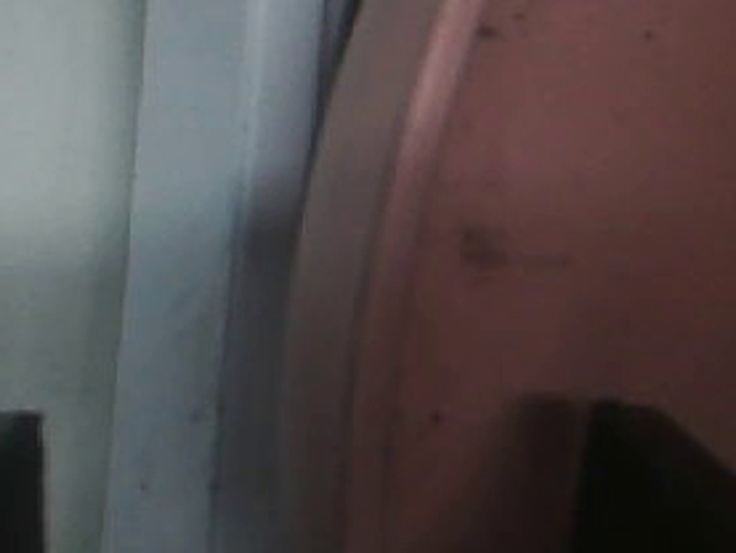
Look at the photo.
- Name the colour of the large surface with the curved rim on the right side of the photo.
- Dull reddish pink
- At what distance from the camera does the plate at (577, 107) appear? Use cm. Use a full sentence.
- The distance from the camera to the plate at (577, 107) is 13.5cm.
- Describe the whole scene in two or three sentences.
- This is a dim, blurry close-up dominated by a smooth surface with a raised, curved rim on the right. To its left are pale vertical bands, and dark shapes, probably the gripper's fingers, show at the bottom corners. A few small dark specks and a faint smudge mark the surfaces.
